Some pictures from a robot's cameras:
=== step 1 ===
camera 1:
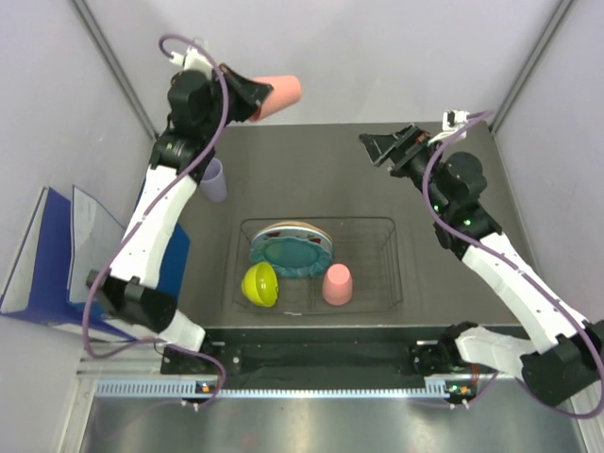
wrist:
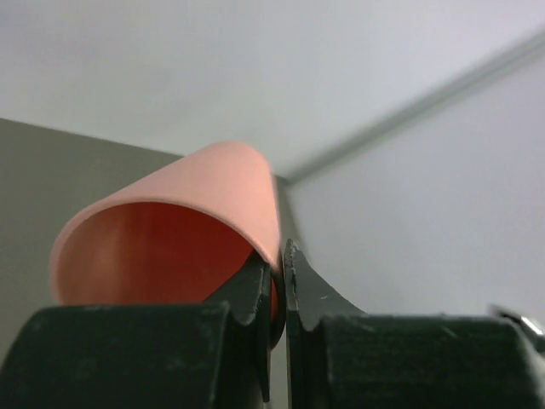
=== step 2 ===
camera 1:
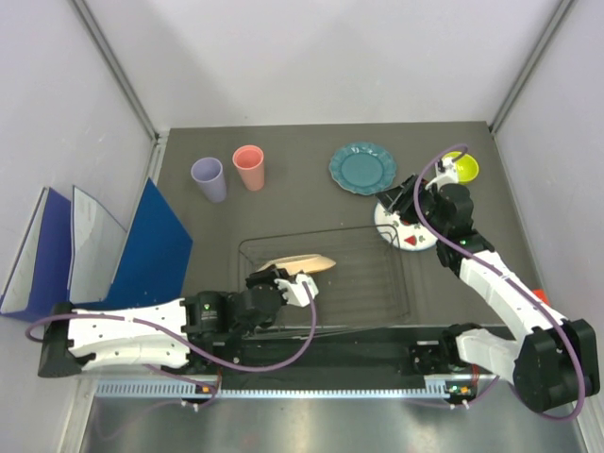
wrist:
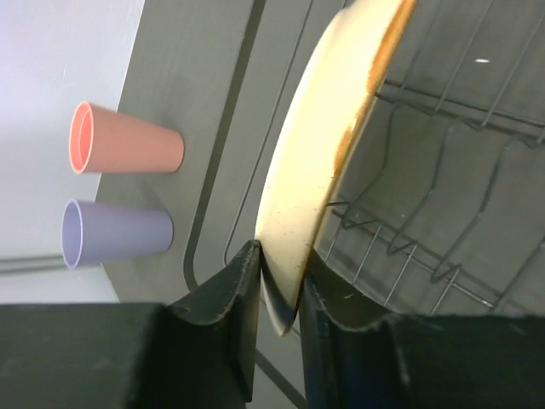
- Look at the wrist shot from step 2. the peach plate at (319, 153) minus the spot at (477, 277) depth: -123 millimetres.
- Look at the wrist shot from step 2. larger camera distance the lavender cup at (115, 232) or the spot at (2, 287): The spot at (2, 287).
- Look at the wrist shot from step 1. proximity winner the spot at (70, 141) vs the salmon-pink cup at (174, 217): The salmon-pink cup at (174, 217).
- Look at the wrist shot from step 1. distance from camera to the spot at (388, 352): 31 millimetres.
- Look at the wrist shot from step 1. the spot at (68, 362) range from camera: 31 millimetres.
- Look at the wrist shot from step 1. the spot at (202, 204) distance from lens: 105 millimetres.
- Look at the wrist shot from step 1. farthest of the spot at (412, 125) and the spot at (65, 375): The spot at (412, 125).
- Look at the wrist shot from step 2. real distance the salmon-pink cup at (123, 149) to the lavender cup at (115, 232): 105 millimetres.
